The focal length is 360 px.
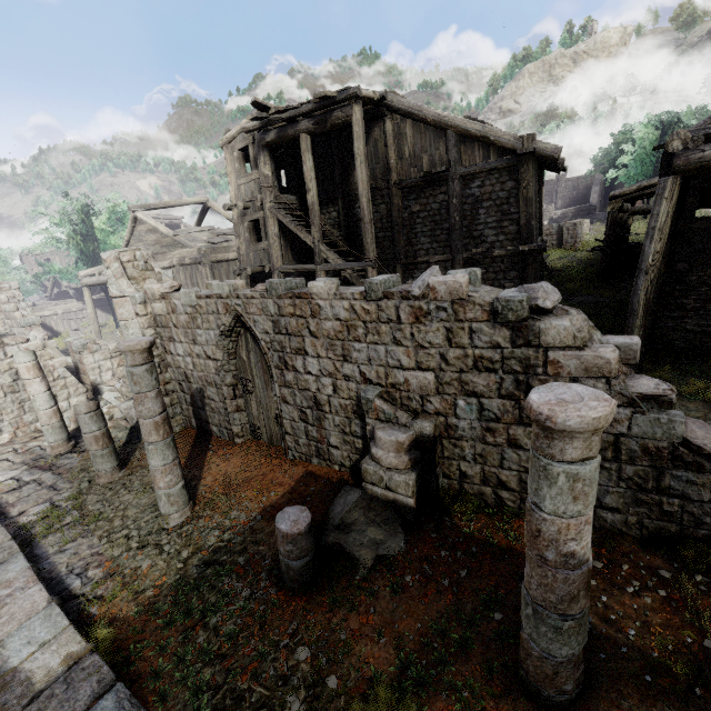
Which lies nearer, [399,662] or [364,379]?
[399,662]

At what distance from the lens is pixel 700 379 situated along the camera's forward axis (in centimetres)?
870

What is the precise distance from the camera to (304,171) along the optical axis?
1336 cm

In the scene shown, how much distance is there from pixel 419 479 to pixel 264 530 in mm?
3081

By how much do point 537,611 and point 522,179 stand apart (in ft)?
40.2

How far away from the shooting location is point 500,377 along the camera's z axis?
18.0 feet

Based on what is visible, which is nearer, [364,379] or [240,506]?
[364,379]

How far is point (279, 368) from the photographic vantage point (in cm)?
820

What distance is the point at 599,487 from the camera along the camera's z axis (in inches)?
206

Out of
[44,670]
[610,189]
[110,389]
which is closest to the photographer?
[44,670]

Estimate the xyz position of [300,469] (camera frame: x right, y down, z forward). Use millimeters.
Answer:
(-1287, 2665, 8320)

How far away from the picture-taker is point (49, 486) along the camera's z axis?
378 inches

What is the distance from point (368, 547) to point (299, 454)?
330 cm

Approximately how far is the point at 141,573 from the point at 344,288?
20.9ft

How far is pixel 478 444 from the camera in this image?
602 centimetres

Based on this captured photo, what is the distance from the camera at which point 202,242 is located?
19828mm

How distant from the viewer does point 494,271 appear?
12906mm

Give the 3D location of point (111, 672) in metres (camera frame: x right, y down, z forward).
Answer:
(-3.12, 4.06, 4.55)

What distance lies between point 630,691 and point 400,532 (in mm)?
3182

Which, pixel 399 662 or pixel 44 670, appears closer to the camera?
pixel 399 662

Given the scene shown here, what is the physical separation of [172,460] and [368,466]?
13.0 feet

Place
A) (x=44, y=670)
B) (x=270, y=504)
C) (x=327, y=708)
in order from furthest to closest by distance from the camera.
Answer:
(x=270, y=504) → (x=44, y=670) → (x=327, y=708)

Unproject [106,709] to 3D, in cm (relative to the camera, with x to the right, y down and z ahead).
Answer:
(-295, 419, 421)
